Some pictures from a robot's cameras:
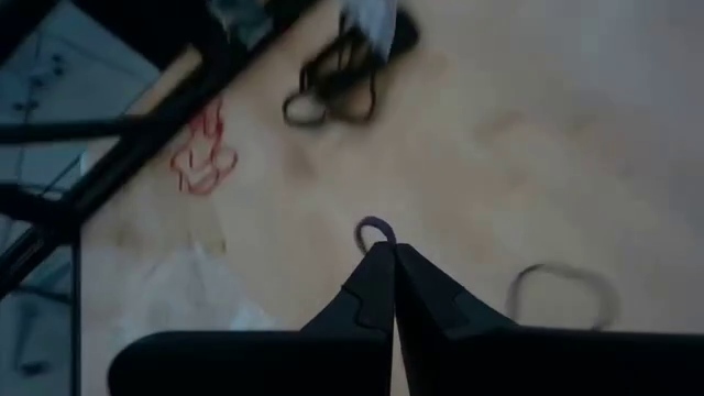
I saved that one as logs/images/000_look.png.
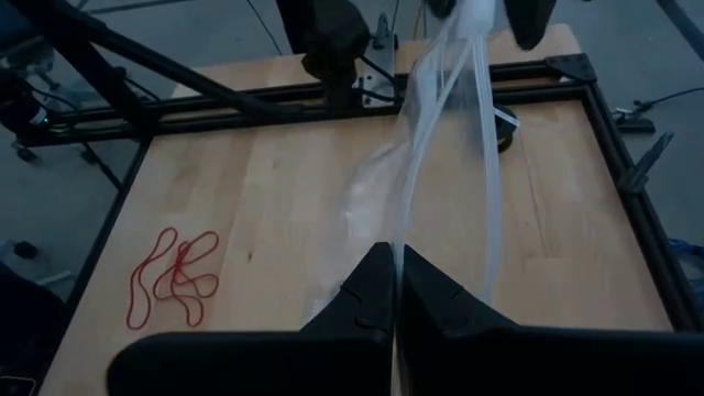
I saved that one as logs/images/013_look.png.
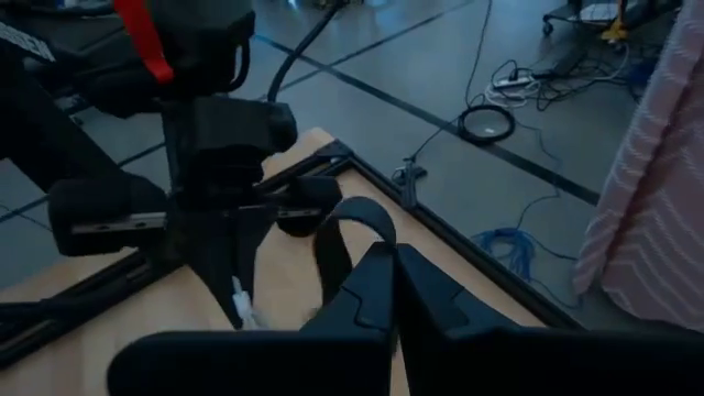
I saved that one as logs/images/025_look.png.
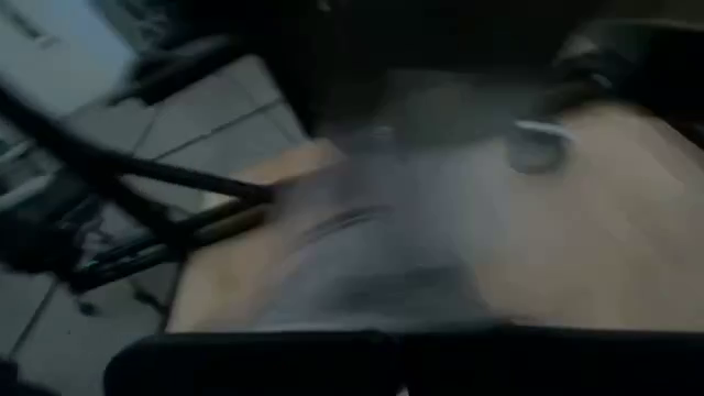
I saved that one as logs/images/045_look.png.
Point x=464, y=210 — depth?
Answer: 18.2 inches
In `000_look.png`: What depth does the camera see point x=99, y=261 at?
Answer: 19.5 inches
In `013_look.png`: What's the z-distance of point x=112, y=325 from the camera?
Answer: 18.3 inches
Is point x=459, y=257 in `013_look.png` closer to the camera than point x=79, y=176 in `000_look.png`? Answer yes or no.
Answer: yes
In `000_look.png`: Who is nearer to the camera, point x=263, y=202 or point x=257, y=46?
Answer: point x=263, y=202
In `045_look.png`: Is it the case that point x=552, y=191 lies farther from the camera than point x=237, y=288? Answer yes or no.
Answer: no
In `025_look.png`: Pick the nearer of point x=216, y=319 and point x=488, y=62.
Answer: point x=216, y=319
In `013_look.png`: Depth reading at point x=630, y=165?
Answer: 17.4 inches
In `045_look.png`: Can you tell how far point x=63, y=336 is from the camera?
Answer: 72.1 inches
